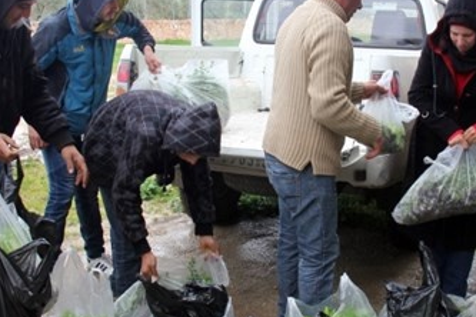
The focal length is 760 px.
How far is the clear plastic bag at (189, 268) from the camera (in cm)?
362.5
